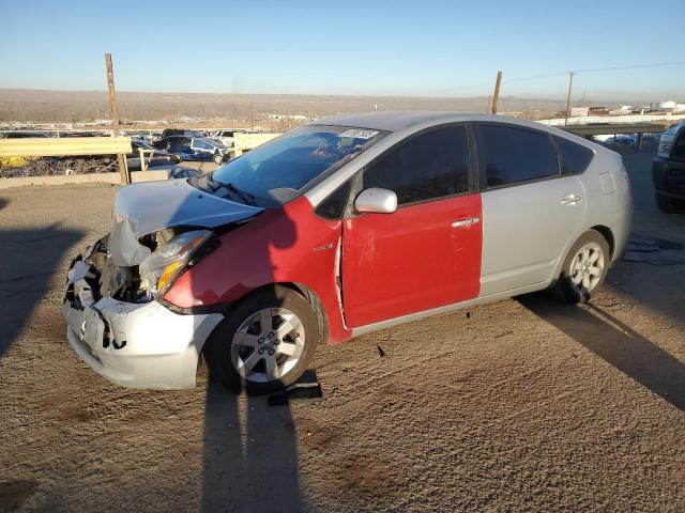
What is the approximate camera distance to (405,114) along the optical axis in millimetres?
4059

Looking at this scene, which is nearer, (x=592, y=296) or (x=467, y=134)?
(x=467, y=134)

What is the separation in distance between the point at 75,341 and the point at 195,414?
919 millimetres

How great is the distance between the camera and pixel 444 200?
365cm

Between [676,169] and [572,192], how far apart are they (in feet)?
14.7

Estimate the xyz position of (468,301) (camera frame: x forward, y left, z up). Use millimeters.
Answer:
(3969, -966, -350)

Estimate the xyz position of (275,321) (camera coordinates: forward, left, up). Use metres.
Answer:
(3.17, 0.41, -0.40)

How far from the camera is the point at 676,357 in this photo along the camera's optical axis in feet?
12.6

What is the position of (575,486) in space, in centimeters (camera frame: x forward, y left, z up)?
(248, -112, -111)

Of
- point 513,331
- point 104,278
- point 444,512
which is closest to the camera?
point 444,512

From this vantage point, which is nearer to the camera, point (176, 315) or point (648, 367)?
point (176, 315)

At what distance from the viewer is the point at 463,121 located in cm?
389

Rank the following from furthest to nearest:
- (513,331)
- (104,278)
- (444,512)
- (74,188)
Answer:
(74,188) > (513,331) > (104,278) > (444,512)

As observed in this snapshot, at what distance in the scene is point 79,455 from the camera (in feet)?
8.82

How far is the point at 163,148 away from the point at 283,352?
101 feet

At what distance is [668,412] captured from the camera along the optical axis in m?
3.12

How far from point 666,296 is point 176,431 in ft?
15.3

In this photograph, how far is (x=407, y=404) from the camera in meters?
3.18

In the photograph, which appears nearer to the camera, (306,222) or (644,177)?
(306,222)

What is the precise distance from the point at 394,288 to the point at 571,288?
2.00m

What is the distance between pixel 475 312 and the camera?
4.65 metres

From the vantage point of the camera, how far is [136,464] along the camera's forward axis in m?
2.63

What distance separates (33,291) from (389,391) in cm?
373
